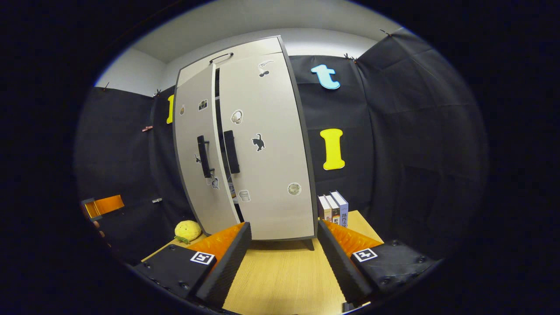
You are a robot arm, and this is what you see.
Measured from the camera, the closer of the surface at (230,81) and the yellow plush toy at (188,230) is the surface at (230,81).
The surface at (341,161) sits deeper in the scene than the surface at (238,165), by 48.5 centimetres.
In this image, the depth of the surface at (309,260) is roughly 42.4 centimetres.
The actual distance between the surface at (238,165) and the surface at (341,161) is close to 72.8 centimetres.
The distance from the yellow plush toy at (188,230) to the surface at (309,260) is 67.2 centimetres.
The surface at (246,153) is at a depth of 41.1 centimetres.
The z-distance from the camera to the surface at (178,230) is 55.9 centimetres.
